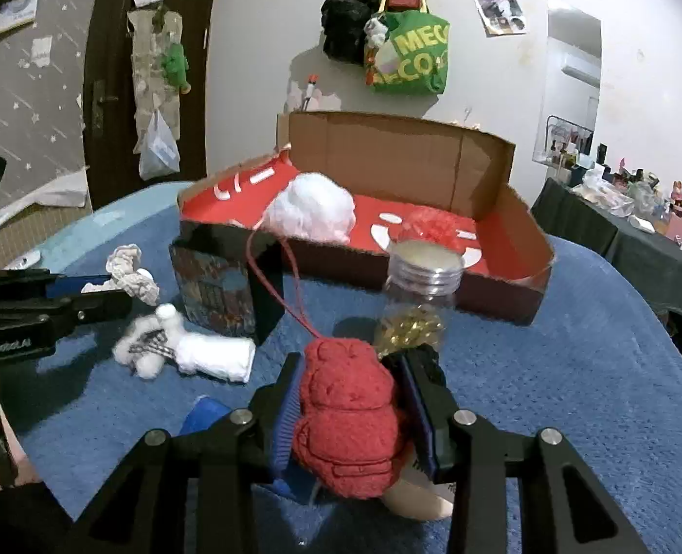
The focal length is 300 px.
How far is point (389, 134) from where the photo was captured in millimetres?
406

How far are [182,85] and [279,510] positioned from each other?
5.377 feet

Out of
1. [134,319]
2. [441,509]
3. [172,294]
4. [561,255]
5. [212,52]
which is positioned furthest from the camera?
[212,52]

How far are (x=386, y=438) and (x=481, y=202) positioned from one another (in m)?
0.412

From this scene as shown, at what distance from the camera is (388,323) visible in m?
0.159

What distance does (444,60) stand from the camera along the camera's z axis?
89.2 centimetres

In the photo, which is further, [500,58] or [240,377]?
[500,58]

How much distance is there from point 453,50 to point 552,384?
4.351ft

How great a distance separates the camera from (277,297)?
192 mm

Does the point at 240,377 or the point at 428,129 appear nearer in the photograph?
the point at 240,377

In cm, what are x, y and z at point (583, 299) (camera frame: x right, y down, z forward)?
(27.5, 2.3, 25.6)

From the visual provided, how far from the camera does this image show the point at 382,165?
1.421ft

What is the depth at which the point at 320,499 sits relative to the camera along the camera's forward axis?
0.105 m

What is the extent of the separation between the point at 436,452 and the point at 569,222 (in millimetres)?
1090

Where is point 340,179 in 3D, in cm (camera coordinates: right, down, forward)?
(-0.1, -15.8, 46.4)

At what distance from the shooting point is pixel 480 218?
416mm

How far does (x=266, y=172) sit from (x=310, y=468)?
16.29 inches

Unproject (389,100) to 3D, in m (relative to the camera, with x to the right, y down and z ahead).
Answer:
(0.205, -0.776, 1.132)

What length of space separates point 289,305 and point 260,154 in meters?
1.452

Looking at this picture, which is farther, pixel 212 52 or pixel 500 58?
pixel 212 52

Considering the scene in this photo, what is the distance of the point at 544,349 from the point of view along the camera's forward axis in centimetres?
19.0

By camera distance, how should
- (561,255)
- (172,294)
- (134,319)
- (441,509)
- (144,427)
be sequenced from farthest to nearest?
(561,255)
(172,294)
(134,319)
(144,427)
(441,509)

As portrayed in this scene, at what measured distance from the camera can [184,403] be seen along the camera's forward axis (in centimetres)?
14.1
